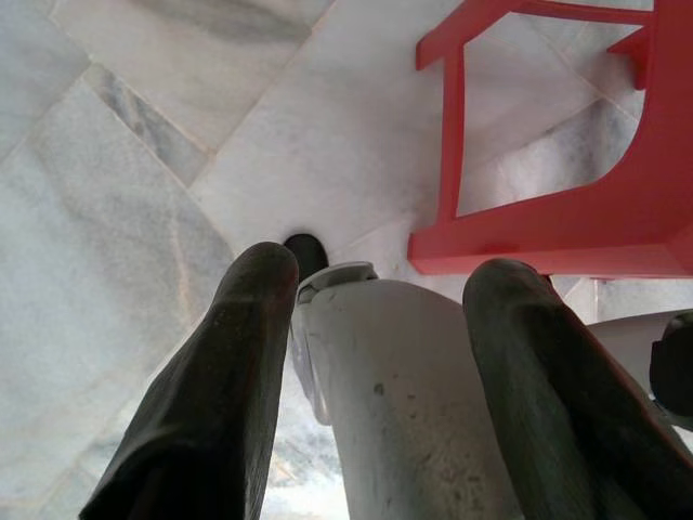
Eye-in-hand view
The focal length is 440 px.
Please tell me the depth of pixel (299, 61) as seen from the camera. Report lengths in cm.
Answer:
61.5 cm.
distance pixel (93, 189) and the marble floor at pixel (120, 183)
Report lengths in cm.
Answer:
3.7 cm.
Checking: how far is the marble floor at pixel (120, 183) from my camera right now (cm)?
Answer:
60.4 cm.
Can you see whether pixel (93, 189) or pixel (571, 319) is farther from the camera?
Answer:
Pixel (93, 189).
What is the depth value of pixel (423, 163) (cm)?
Answer:
63.9 cm.
